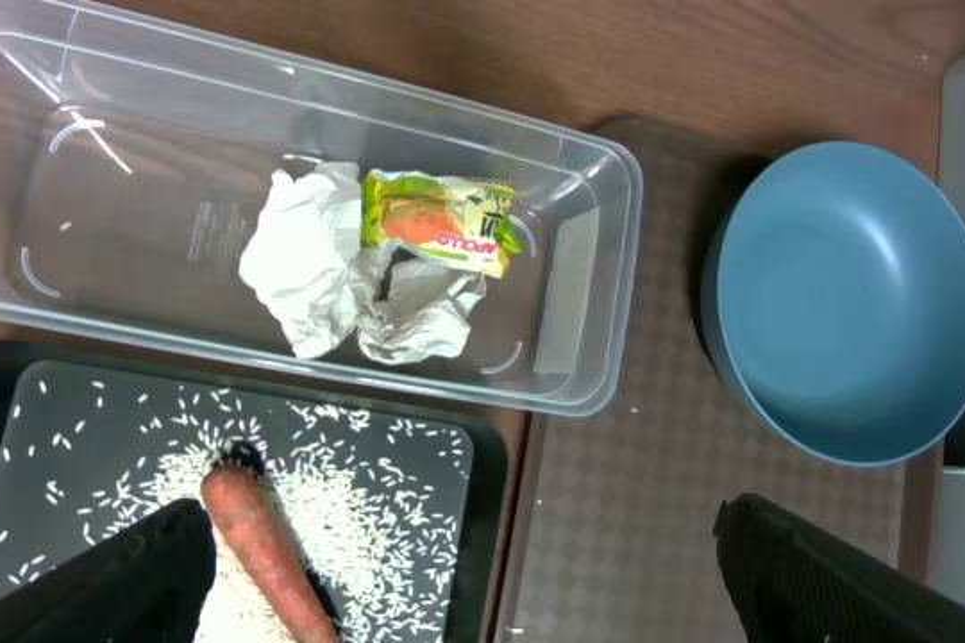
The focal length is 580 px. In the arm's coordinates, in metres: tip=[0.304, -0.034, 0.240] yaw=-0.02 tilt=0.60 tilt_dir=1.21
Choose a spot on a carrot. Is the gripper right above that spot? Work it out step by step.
Carrot: pixel (236, 502)
Going straight down, the gripper lands at: (361, 425)
Error right in the image ≈ -0.063 m
Error up in the image ≈ -0.037 m
Image right, in the arm's axes = (cos(yaw), sin(yaw)) = (cos(-0.02), sin(-0.02)) = (1.000, -0.020)
Image up, in the arm's axes = (-sin(yaw), cos(yaw)) = (0.020, 1.000)
Move = error right × image right + error up × image up = -0.063 × (1.000, -0.020) + (-0.037) × (0.020, 1.000) = (-0.064, -0.036) m
Target = tip + move = (0.304, -0.034) + (-0.064, -0.036) = (0.240, -0.070) m
Length of the move = √((-0.064)² + (-0.036)²) = 0.073 m
Lined up (within 0.02 m)? 0.073 ≥ 0.02, so no
